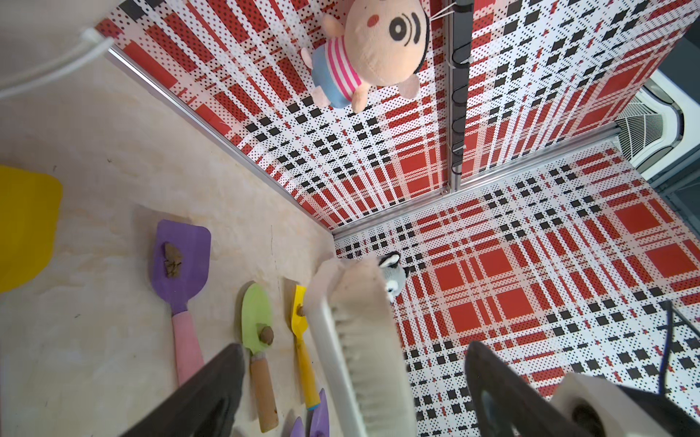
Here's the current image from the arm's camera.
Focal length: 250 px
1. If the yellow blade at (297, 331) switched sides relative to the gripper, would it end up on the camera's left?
No
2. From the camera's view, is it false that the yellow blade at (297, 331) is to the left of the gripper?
No
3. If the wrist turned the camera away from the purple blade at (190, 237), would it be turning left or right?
Right
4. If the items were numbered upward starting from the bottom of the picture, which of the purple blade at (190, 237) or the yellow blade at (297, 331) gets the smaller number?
The yellow blade
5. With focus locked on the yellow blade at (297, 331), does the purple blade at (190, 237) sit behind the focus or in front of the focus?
In front of the focus
